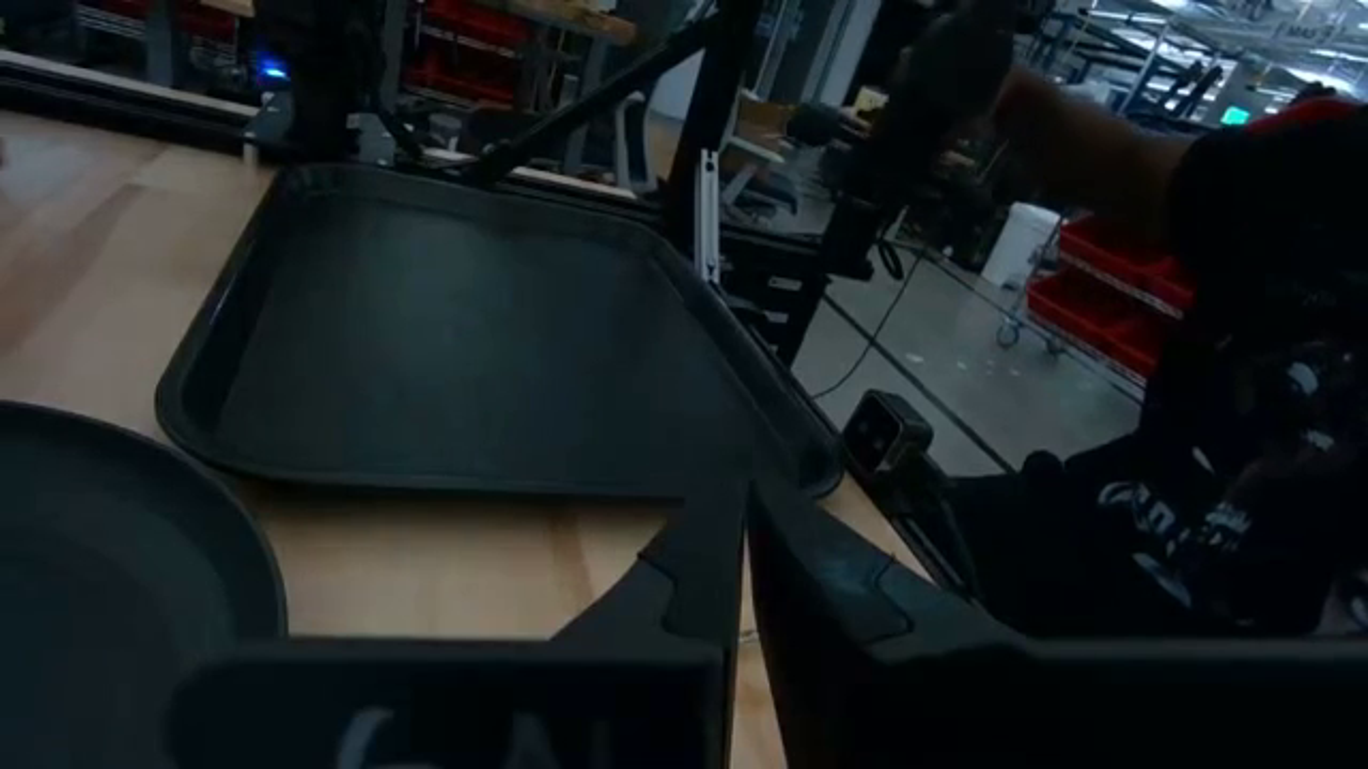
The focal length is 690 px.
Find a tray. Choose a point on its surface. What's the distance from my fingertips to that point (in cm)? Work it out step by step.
Where the fingertips would meet: pixel (753, 511), depth ≈ 11.0 cm
Tray: pixel (454, 340), depth ≈ 44.4 cm
Ahead = object depth − fingertip depth = 44.4 − 11.0 = 33.4 cm
Right of the fingertips ≈ -16.1 cm
Down from the fingertips ≈ -5.1 cm
Total distance = √(ahead² + right² + down²) = √(33.4² + (-16.1)² + (-5.1)²) = 37.4 cm
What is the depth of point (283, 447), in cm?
31.1
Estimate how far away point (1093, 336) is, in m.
2.848
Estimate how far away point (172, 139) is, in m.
0.612
